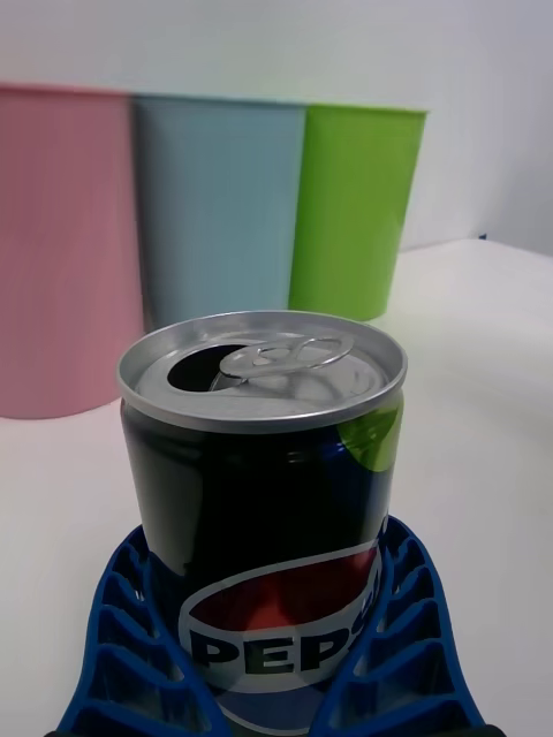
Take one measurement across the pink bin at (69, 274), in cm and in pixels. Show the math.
Actual size ≈ 21.8 cm
Edges: (71, 93), (71, 413)
Size in the image = 413 - 93 = 320 px
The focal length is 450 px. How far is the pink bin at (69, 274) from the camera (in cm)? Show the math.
Distance from the camera = focal length · actual size / size in the image = 450 · 21.8 / 320 = 30.7 cm
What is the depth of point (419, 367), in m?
0.451
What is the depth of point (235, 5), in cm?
44.9
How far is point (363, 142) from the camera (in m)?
0.429
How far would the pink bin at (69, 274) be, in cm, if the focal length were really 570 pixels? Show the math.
Distance from the camera = focal length · actual size / size in the image = 570 · 21.8 / 320 = 38.8 cm
